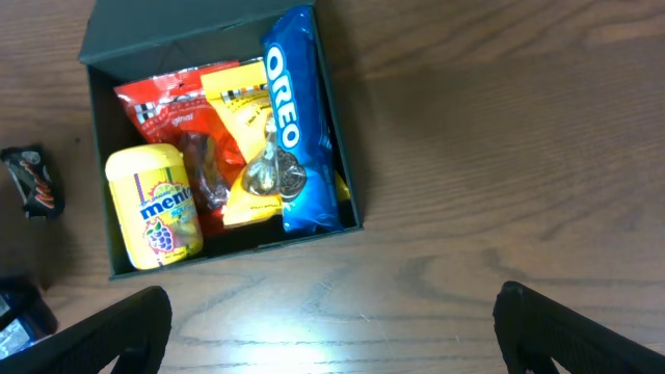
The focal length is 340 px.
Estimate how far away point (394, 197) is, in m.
0.320
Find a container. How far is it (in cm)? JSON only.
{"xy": [147, 175], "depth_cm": 24.6}
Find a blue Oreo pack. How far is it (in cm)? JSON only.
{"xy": [310, 213], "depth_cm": 23.8}
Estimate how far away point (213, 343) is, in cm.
32.0
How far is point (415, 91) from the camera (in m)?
0.329
